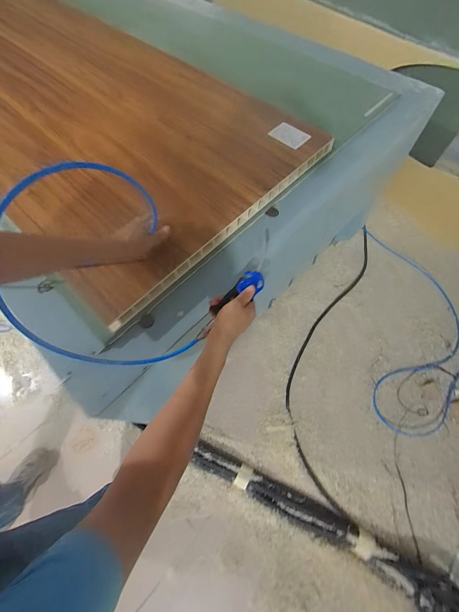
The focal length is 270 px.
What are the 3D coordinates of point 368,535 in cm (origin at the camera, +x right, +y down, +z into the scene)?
(54.2, 89.7, 105.8)

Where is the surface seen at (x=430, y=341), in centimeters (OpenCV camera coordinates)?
(103.5, 18.5, 139.4)

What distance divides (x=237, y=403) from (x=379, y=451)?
65.8 centimetres

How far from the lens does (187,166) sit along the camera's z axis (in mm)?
772

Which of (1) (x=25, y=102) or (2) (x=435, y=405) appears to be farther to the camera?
(2) (x=435, y=405)

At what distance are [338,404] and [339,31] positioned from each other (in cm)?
205.2

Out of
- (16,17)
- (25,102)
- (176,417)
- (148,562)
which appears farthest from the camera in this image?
(16,17)

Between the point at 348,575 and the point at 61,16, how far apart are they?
8.546 ft

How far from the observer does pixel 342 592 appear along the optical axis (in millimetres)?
997

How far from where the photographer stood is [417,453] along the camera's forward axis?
3.912 feet

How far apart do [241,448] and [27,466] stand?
2.925ft

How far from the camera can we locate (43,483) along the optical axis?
3.704 feet

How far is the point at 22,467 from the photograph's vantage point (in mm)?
1119

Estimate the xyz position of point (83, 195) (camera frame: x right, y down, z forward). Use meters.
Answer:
(-0.393, -0.296, 0.726)

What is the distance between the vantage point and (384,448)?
121.2cm

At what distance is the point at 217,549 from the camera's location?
1056mm

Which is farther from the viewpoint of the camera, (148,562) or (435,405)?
(435,405)

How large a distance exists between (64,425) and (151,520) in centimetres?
119.4

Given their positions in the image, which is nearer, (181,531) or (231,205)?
(231,205)

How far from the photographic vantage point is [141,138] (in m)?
0.825

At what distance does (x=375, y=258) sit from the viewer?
62.41 inches

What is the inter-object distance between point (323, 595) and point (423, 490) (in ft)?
1.894

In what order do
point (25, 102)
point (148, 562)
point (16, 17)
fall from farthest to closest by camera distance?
1. point (16, 17)
2. point (148, 562)
3. point (25, 102)
